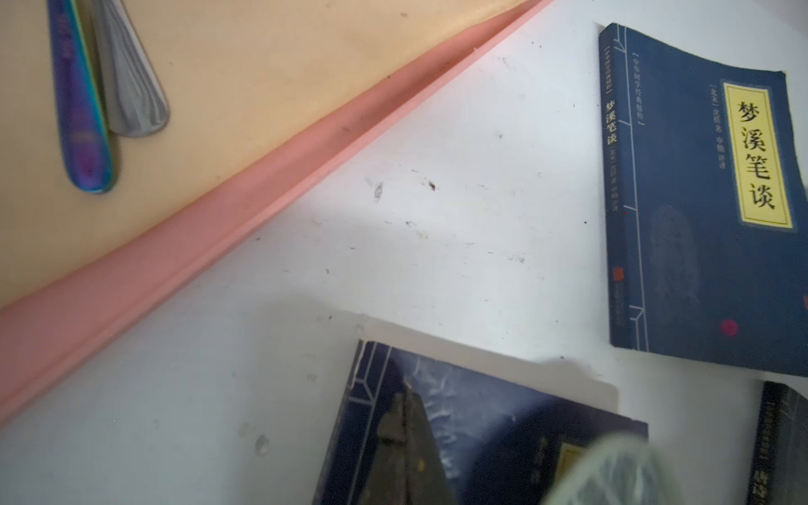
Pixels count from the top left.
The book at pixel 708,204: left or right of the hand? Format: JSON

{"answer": "right"}

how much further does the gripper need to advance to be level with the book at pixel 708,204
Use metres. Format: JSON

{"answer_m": 0.09}

